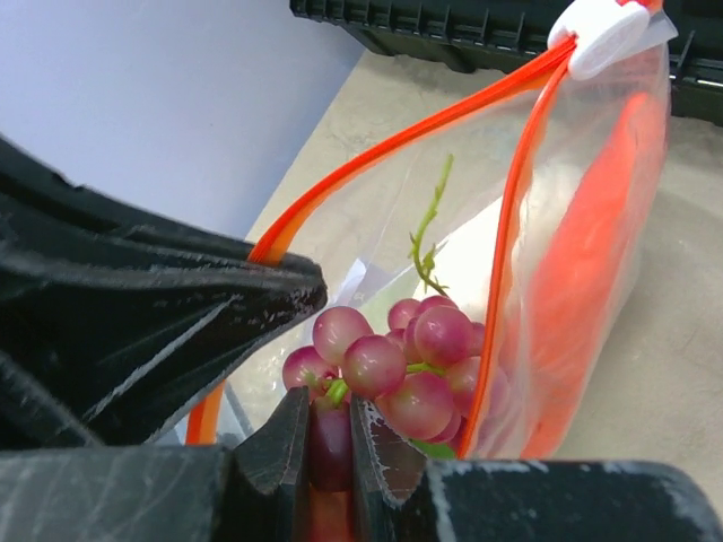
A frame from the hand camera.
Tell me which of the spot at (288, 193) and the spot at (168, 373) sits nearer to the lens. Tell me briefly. I'd say the spot at (168, 373).
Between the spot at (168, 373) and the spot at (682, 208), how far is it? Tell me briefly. approx 311 millimetres
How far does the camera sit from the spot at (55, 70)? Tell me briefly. 404 millimetres, roughly.
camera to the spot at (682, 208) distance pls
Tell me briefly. 307 millimetres.
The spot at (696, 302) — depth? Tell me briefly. Around 290 millimetres.
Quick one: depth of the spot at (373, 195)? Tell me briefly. The depth is 453 millimetres.
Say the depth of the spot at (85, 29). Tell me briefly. 400 millimetres or so.
